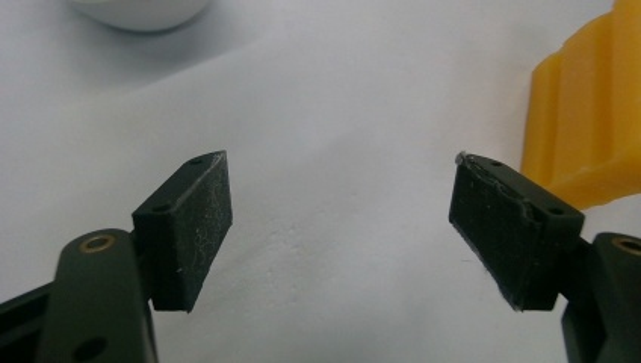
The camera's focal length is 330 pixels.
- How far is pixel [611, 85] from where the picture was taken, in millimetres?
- 156 mm
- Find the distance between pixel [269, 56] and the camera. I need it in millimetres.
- 197 mm
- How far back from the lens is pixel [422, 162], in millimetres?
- 188 mm
